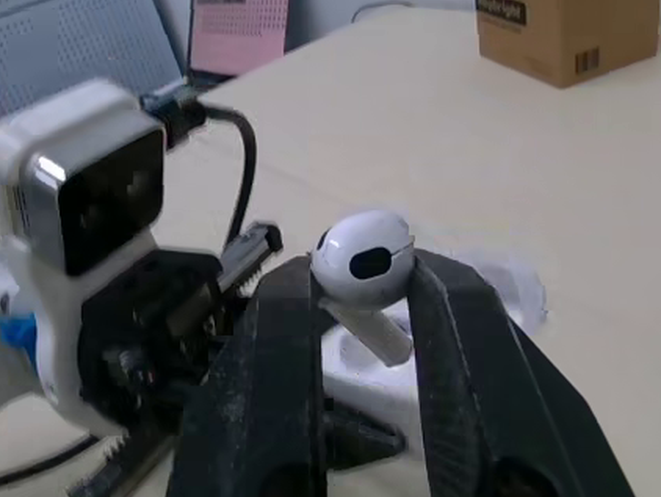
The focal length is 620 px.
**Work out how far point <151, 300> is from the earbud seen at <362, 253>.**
12.2 cm

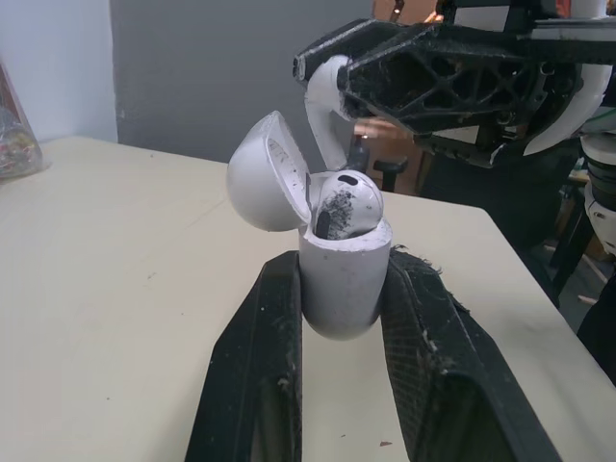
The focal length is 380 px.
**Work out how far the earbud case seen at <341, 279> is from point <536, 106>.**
9.8 cm

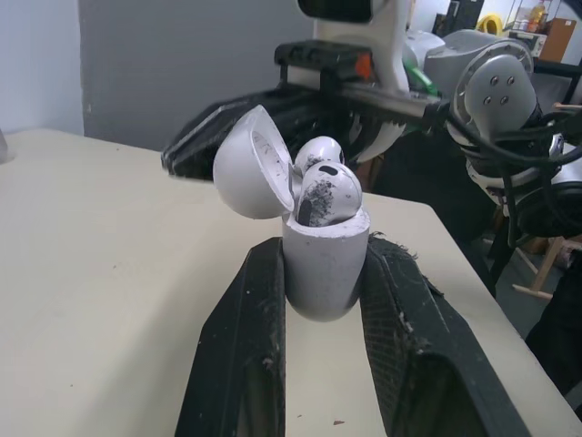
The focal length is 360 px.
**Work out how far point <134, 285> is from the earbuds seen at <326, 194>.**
26.1 cm

